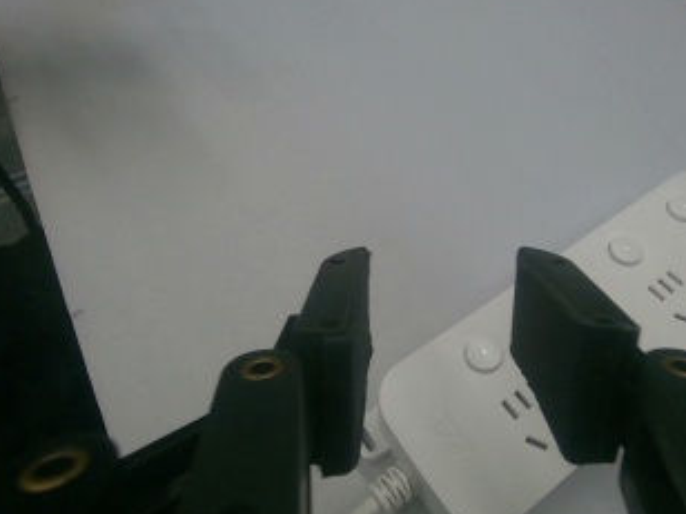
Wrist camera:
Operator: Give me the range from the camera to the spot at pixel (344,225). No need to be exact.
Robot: 27 cm.
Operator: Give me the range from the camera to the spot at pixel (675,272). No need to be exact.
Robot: 20 cm.
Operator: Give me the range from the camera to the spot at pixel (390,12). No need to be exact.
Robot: 40 cm.
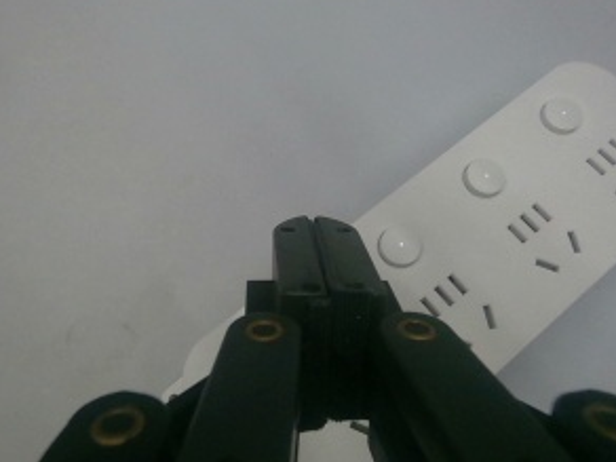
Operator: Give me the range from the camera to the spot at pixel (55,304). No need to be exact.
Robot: 18 cm.
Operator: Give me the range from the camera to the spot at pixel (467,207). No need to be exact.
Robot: 17 cm.
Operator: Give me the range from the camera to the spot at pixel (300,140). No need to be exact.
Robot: 21 cm.
